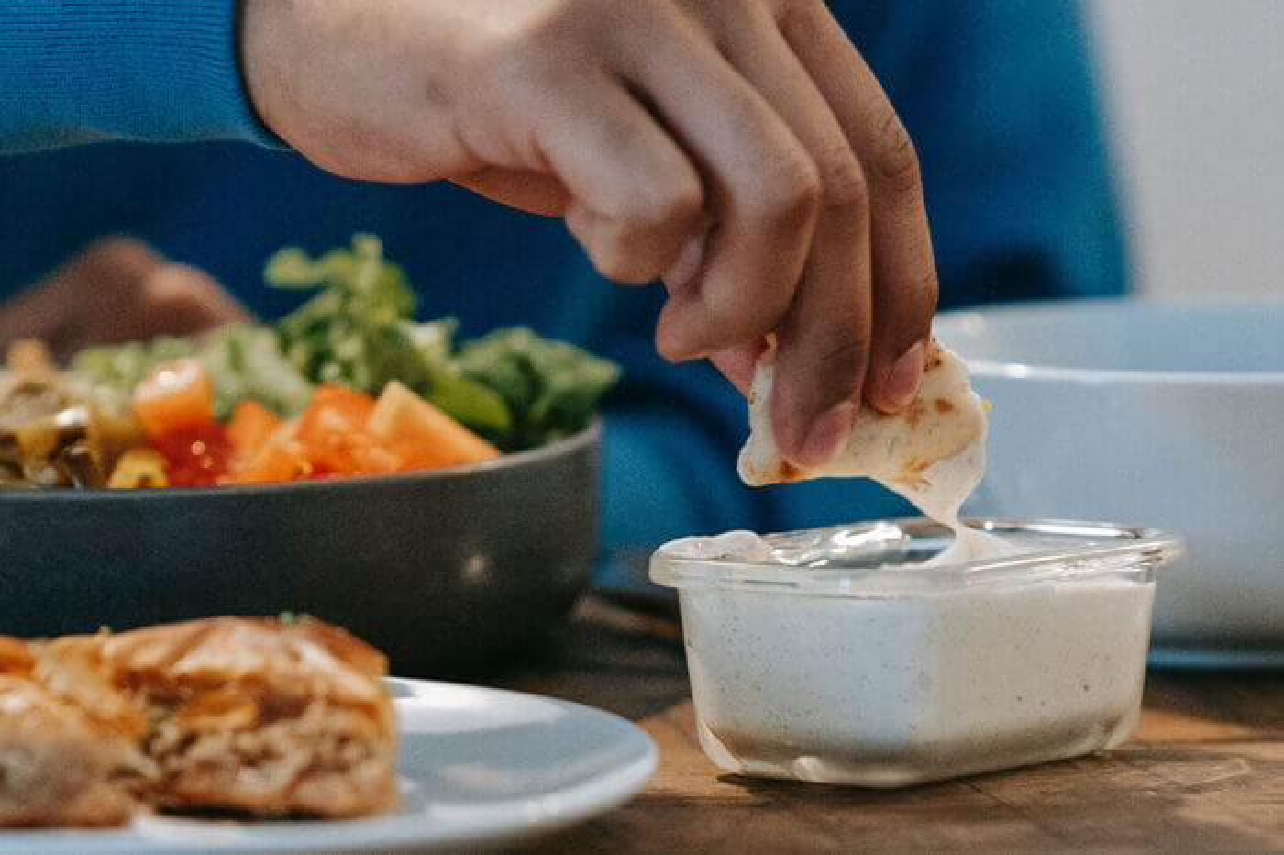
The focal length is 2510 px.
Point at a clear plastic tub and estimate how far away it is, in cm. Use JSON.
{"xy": [912, 648], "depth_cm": 51.7}
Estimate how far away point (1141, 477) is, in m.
0.635
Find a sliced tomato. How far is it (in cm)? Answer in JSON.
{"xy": [424, 432], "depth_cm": 64.7}
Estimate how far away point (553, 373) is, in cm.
72.0
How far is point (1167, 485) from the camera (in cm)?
63.2
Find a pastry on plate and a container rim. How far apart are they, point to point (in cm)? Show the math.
Pastry on plate: at (259, 714), depth ≈ 46.2 cm
Container rim: at (925, 580), depth ≈ 51.6 cm
Difference in the image plane ≈ 13.0 cm
Depth difference = 51.6 - 46.2 = 5.4 cm
Total distance = √(difference in the image plane² + depth difference²) = √(13.0² + 5.4²) = 14.1 cm
